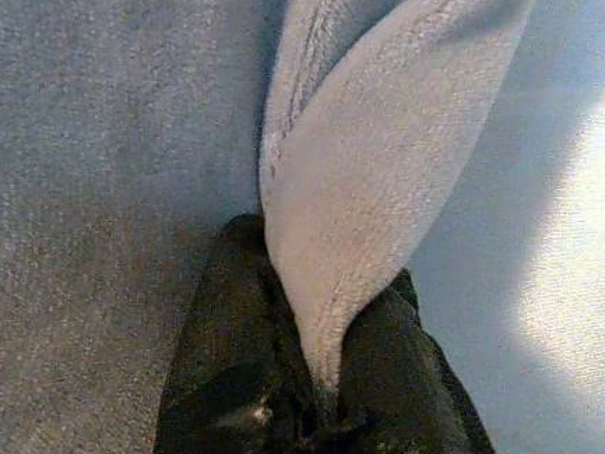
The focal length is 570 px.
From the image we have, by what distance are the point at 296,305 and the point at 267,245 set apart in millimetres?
14

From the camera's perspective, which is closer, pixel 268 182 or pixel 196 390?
pixel 196 390

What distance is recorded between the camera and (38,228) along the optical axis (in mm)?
69

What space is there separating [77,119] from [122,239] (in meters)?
0.02

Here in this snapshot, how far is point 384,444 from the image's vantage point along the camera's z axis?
58 millimetres

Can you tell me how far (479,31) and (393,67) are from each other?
0.01 metres

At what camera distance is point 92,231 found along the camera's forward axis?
0.245ft

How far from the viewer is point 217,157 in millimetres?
87

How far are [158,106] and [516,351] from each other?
0.08 m

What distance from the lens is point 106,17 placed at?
2.62 inches

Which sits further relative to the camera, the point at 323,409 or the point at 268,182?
the point at 268,182

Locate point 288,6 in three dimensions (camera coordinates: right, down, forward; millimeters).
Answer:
(-2, -33, 83)

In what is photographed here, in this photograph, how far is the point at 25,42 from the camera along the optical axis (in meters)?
0.06

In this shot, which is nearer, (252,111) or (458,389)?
(458,389)

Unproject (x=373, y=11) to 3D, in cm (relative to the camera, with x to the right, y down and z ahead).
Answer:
(1.0, -3.2, 8.4)

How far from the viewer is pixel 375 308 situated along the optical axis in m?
0.07

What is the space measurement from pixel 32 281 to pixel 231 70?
0.04 m

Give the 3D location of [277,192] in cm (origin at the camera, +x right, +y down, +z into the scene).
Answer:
(-0.4, -0.5, 8.5)

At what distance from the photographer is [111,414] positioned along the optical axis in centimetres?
7.9

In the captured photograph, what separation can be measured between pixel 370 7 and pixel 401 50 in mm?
10

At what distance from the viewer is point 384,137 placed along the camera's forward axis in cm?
7.5
